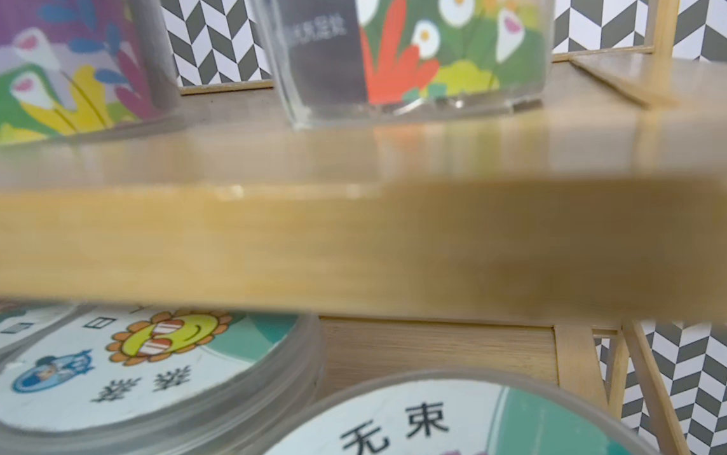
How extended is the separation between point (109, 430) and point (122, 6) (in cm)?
8.8

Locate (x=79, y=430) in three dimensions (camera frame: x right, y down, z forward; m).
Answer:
(-0.063, 0.043, 0.101)

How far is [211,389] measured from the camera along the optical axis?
10.8 cm

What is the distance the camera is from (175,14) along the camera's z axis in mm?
522

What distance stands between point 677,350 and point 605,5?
309mm

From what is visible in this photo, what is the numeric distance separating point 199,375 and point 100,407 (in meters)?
0.022

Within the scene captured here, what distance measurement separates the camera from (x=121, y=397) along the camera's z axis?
0.110 meters

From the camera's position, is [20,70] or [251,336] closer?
[20,70]

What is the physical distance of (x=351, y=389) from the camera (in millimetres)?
100

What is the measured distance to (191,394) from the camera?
0.347 feet

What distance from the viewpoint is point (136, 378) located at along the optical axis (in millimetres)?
116

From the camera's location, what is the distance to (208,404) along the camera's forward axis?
0.107 meters

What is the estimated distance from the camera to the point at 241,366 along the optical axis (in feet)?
0.373

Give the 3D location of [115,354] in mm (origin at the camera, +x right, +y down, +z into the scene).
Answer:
(-69, 34, 129)

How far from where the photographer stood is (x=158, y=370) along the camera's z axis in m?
0.118

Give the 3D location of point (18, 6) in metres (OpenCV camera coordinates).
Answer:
(-0.063, -0.038, 0.093)

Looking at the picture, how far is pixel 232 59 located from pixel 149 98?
43.0 cm

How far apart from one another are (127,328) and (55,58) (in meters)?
0.076
